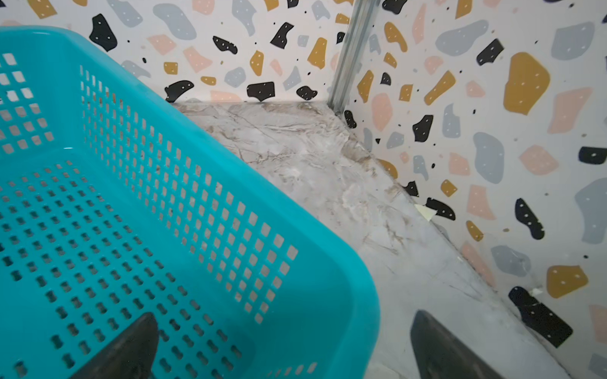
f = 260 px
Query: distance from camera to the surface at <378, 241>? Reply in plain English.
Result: Estimated at 295 mm.
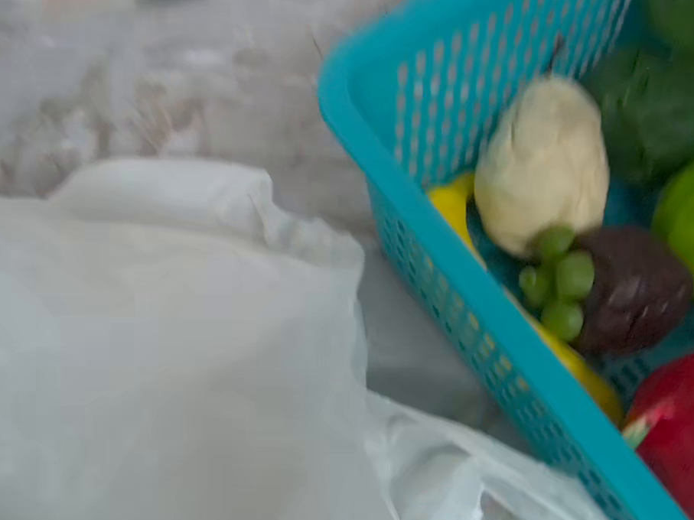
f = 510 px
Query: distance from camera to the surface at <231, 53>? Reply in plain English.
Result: Estimated at 377 mm.
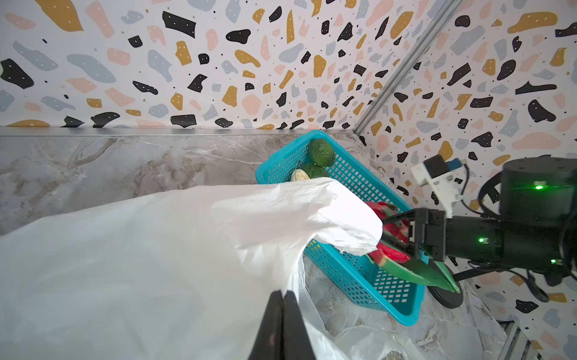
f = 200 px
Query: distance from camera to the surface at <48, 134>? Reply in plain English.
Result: Estimated at 371 mm.
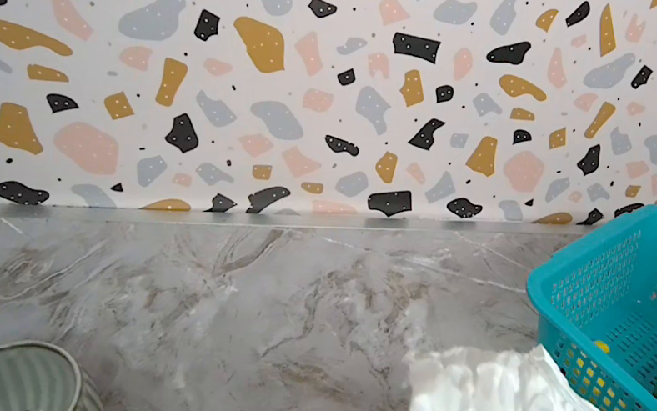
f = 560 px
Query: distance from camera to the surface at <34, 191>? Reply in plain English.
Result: Estimated at 656 mm.
